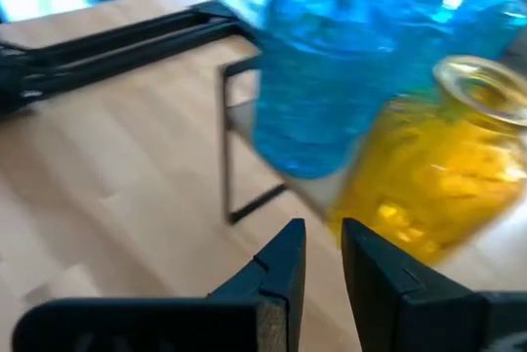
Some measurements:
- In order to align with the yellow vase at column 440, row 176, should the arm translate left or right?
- Right.
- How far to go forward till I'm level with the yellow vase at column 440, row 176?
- 0.01 metres.
